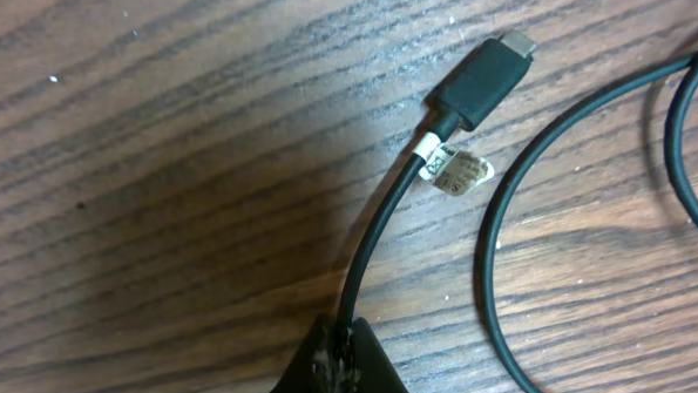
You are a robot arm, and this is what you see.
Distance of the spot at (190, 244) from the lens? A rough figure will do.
9 centimetres
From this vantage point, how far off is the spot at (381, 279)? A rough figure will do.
10 centimetres
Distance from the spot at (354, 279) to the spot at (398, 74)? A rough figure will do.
5 centimetres
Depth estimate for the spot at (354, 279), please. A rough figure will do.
9 centimetres
